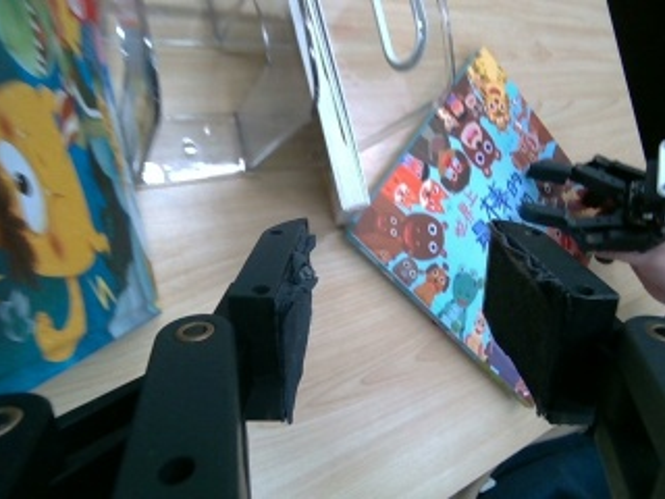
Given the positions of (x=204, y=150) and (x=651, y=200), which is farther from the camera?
(x=651, y=200)

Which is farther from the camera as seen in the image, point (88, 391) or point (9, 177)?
point (88, 391)

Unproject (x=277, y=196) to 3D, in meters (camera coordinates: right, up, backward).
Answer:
(-0.042, 0.041, -0.351)

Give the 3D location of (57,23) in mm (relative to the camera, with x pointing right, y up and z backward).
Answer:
(-137, 112, -230)

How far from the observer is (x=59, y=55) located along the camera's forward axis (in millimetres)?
226

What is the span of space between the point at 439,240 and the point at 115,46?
0.284 metres

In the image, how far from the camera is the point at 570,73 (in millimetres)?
563

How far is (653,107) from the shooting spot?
1.054 meters

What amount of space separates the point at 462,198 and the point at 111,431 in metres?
0.388

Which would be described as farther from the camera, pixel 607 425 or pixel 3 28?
pixel 3 28

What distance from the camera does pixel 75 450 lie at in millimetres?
62

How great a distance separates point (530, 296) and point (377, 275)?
0.993ft

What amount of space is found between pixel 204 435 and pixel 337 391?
1.035 feet

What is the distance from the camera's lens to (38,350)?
16.6cm

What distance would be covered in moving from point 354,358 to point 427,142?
200mm

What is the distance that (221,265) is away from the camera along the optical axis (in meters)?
0.324

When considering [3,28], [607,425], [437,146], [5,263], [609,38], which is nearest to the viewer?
[607,425]

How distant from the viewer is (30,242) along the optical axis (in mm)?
171

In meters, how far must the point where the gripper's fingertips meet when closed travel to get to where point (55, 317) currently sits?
0.141

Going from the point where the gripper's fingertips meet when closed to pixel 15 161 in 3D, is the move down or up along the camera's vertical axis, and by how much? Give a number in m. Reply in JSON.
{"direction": "up", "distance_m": 0.035}

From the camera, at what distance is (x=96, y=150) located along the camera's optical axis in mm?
249

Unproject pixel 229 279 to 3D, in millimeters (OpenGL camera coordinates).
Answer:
(-73, -21, -325)

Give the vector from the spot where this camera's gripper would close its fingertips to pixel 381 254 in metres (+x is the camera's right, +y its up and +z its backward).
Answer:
(0.024, -0.002, -0.254)

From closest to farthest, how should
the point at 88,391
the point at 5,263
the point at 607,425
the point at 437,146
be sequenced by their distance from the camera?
the point at 607,425, the point at 5,263, the point at 88,391, the point at 437,146

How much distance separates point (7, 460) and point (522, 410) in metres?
0.477

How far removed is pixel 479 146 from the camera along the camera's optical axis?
43.5 centimetres

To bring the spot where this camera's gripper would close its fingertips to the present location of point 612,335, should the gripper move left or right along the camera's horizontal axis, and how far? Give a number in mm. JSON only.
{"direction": "right", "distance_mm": 30}
